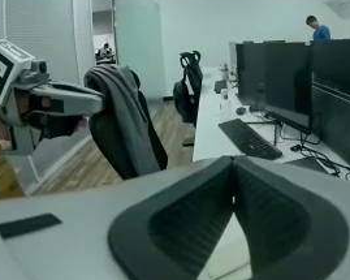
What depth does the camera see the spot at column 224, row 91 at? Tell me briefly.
Approximately 112 centimeters.
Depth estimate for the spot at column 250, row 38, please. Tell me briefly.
It's 361 centimeters away.
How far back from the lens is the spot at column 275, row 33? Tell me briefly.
It's roughly 347 centimeters from the lens.
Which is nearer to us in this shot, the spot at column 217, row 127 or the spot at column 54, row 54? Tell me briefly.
Looks like the spot at column 217, row 127.
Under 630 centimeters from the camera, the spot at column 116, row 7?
Yes
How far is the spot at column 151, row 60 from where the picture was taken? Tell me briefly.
The depth is 400 centimeters.
